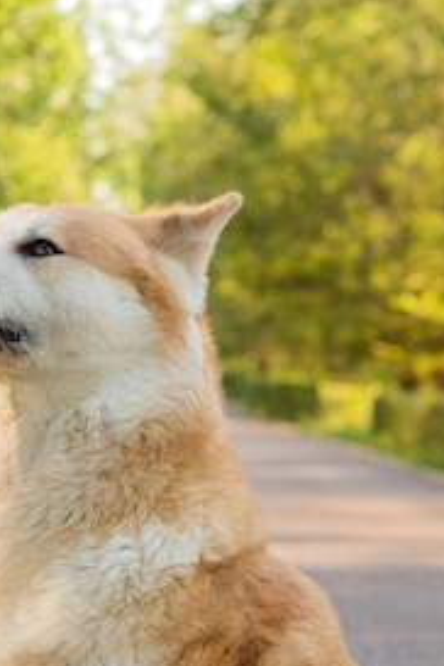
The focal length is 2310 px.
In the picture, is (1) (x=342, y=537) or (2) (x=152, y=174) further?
(2) (x=152, y=174)

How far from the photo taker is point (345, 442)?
45232mm

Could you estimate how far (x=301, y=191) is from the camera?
50365 mm

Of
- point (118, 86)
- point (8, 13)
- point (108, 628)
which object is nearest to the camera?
point (108, 628)

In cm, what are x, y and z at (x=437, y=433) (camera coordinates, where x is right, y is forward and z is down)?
(328, 3503, 152)

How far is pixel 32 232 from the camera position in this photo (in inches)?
166

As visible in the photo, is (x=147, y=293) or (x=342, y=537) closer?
(x=147, y=293)

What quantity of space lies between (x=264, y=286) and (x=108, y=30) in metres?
9.22

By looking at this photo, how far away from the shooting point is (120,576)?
4165mm

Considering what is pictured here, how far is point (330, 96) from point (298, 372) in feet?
62.0

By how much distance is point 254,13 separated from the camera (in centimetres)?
3838

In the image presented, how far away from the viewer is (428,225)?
4209 centimetres

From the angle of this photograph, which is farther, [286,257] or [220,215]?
[286,257]

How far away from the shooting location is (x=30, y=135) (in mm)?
58118

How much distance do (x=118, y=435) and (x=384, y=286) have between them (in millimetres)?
41999

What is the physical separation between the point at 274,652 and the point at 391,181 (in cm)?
4194

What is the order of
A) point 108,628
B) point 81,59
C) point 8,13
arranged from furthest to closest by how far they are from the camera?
point 81,59 > point 8,13 > point 108,628

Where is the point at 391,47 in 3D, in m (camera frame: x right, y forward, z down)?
(2.92, 40.17, -4.91)

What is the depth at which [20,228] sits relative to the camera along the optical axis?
4.25 m

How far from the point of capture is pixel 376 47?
41.4m

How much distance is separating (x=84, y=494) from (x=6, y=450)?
0.55 feet

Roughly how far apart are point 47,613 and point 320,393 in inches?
2043

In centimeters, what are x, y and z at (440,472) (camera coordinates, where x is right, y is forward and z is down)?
(308, 3250, 196)
